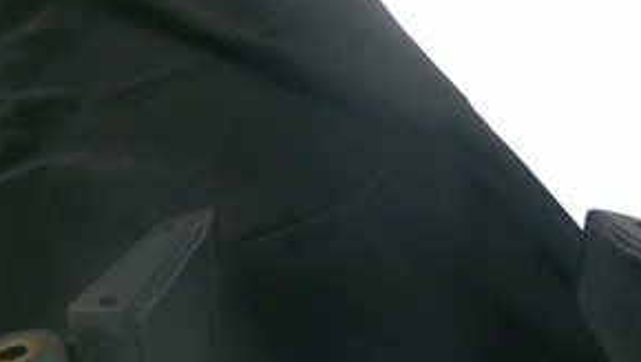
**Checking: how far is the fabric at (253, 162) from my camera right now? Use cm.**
17.8 cm

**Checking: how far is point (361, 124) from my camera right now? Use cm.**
17.4 cm

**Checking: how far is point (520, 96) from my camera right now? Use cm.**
17.7 cm

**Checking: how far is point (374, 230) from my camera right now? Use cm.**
14.5 cm

